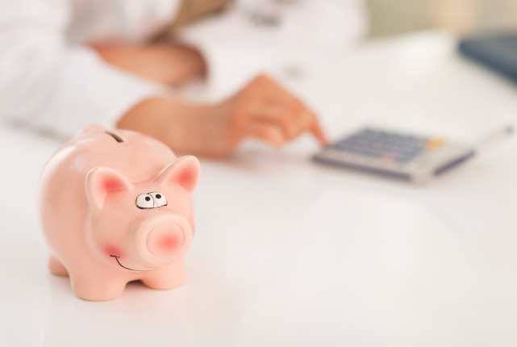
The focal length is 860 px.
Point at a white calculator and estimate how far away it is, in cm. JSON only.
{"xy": [396, 153], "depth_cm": 76.5}
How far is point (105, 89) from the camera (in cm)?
81.1
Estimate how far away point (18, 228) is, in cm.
62.0
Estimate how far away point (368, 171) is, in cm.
74.9
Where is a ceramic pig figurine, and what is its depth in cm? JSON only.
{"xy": [117, 211], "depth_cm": 51.0}
